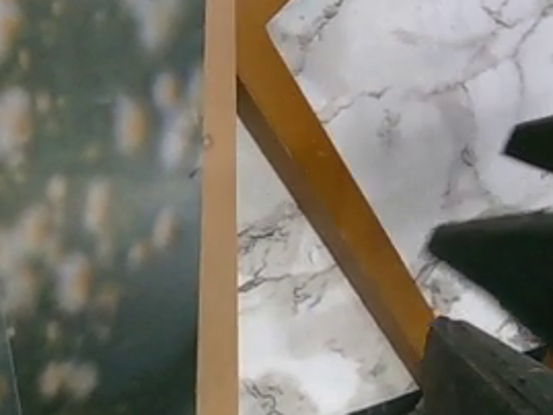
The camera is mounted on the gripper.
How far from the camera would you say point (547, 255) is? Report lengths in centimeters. 27.8 centimeters
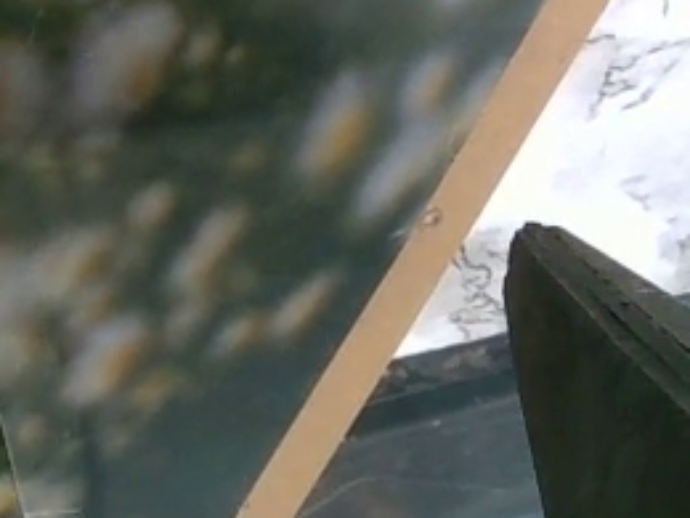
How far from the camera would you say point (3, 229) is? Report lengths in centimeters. 15.3 centimeters
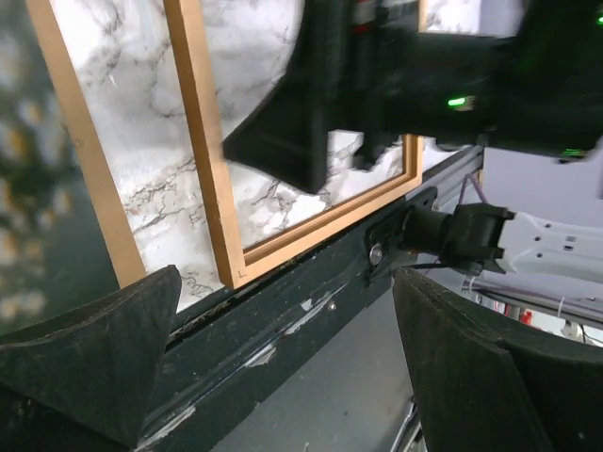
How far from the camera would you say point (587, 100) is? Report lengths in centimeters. 15.8 centimeters
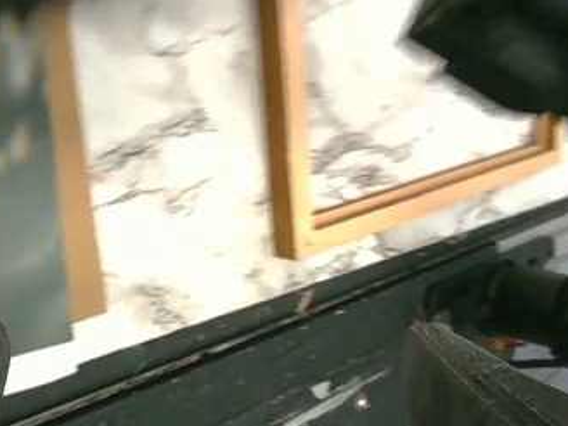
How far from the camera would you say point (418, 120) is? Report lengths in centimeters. 49.8 centimeters
